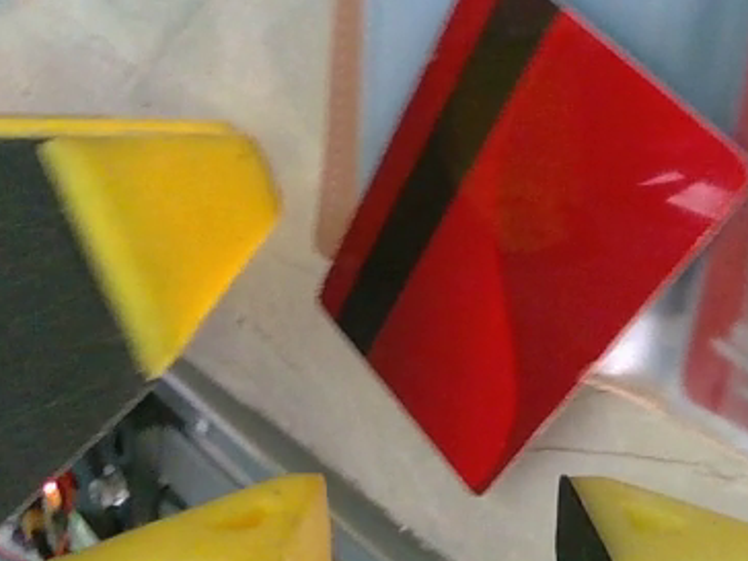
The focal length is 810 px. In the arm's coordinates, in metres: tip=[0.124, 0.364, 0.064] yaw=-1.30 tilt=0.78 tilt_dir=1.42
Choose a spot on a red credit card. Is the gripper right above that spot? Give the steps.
Red credit card: at (545, 188)
Where the gripper would land: (666, 381)
Error right in the picture ≈ -0.015 m
Error up in the picture ≈ 0.033 m
Picture right, in the arm's axes = (cos(yaw), sin(yaw)) = (cos(-1.30), sin(-1.30)) = (0.267, -0.964)
Picture up, in the arm's axes = (-sin(yaw), cos(yaw)) = (0.964, 0.267)
Move = error right * picture right + error up * picture up = -0.015 * (0.267, -0.964) + 0.033 * (0.964, 0.267) = (0.028, 0.023) m
Goal = tip + move = (0.124, 0.364) + (0.028, 0.023) = (0.152, 0.387) m
Length of the move = sqrt(0.028^2 + 0.023^2) = 0.036 m
Lined up (within 0.02 m)? 0.036 >= 0.02, so no
